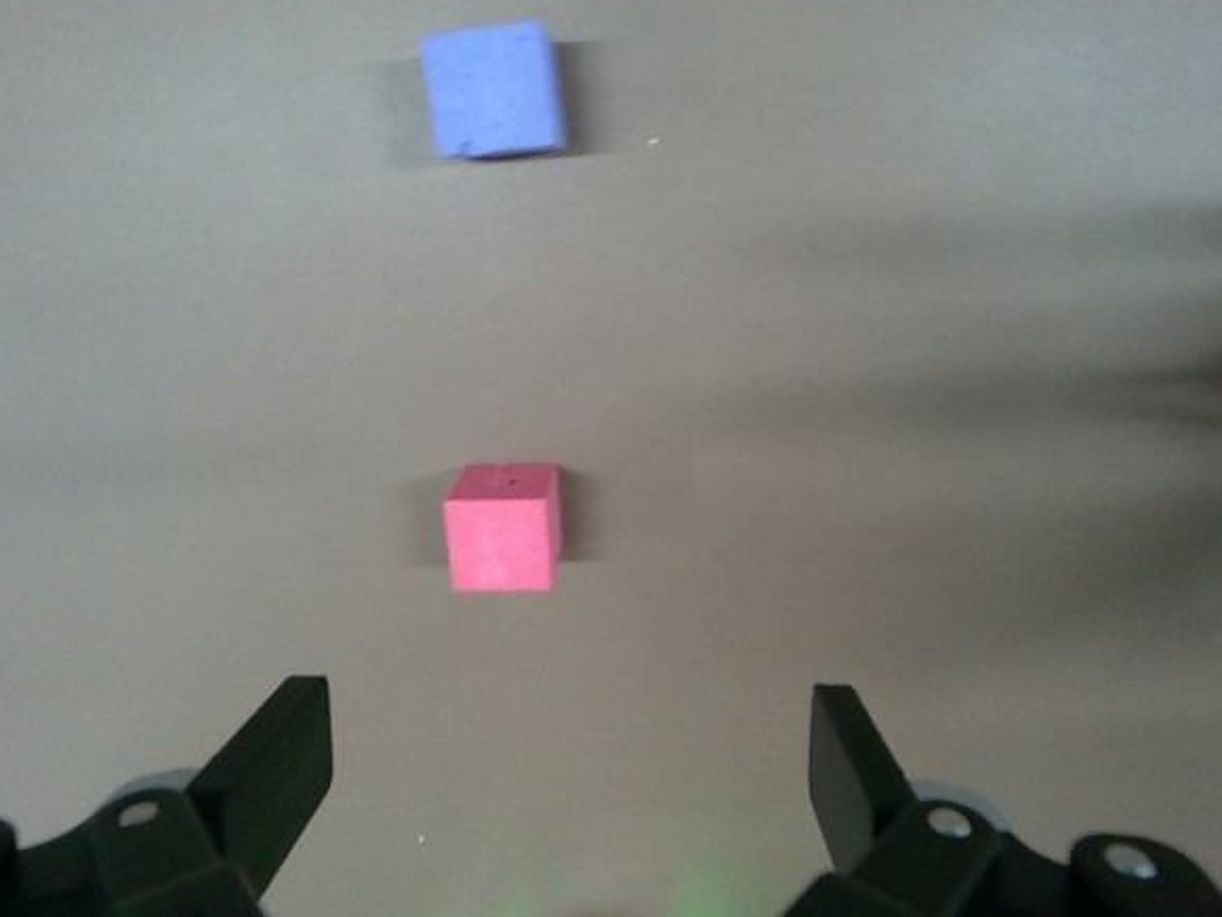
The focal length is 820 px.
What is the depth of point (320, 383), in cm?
51.7
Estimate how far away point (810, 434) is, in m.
0.52
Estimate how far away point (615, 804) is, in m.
0.60
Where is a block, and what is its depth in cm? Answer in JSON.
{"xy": [493, 76], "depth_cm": 40.6}
